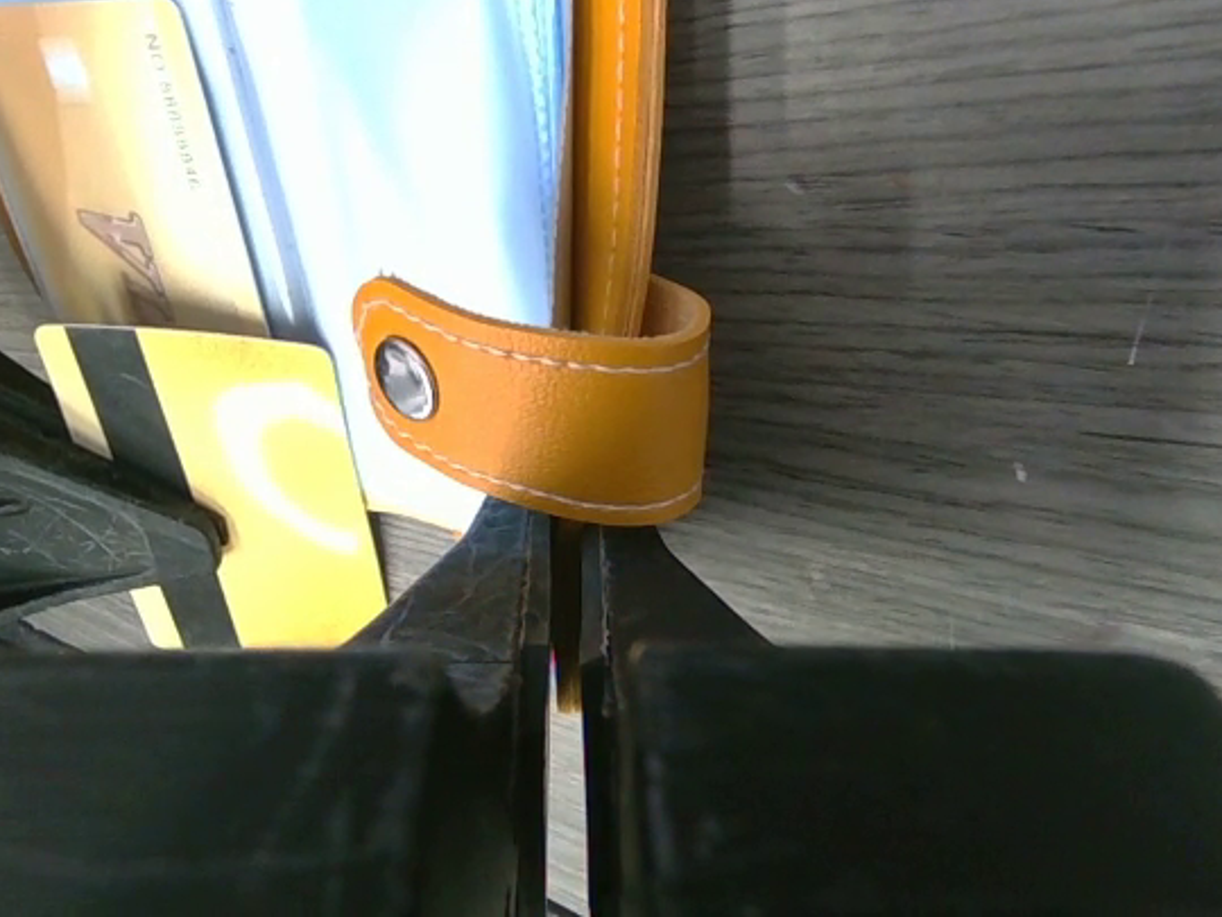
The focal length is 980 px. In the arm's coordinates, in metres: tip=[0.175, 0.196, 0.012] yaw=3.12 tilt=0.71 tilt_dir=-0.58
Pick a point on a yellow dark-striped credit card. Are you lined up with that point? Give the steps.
Yellow dark-striped credit card: pixel (263, 487)
Going straight down, the gripper lands at: (593, 472)
Gap right in the picture ≈ -0.063 m
Gap up in the picture ≈ -0.020 m
Picture right, in the arm's axes = (cos(yaw), sin(yaw)) = (cos(3.12), sin(3.12)) = (-1.000, 0.022)
Picture up, in the arm's axes = (-sin(yaw), cos(yaw)) = (-0.022, -1.000)
Move = gap right · picture right + gap up · picture up = -0.063 · (-1.000, 0.022) + (-0.020) · (-0.022, -1.000) = (0.063, 0.019) m
Goal = tip + move = (0.175, 0.196) + (0.063, 0.019) = (0.238, 0.215) m
Distance to move = √(0.063² + 0.019²) = 0.066 m
Lined up (within 0.02 m)? 0.066 ≥ 0.02, so no
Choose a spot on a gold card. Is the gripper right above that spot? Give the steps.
Gold card: pixel (109, 170)
Going straight down, the gripper lands at: (593, 472)
Gap right in the picture ≈ -0.087 m
Gap up in the picture ≈ 0.036 m
Picture right, in the arm's axes = (cos(yaw), sin(yaw)) = (cos(3.12), sin(3.12)) = (-1.000, 0.022)
Picture up, in the arm's axes = (-sin(yaw), cos(yaw)) = (-0.022, -1.000)
Move = gap right · picture right + gap up · picture up = -0.087 · (-1.000, 0.022) + 0.036 · (-0.022, -1.000) = (0.086, -0.038) m
Goal = tip + move = (0.175, 0.196) + (0.086, -0.038) = (0.261, 0.158) m
Distance to move = √(0.086² + (-0.038)²) = 0.094 m
Lined up (within 0.02 m)? 0.094 ≥ 0.02, so no
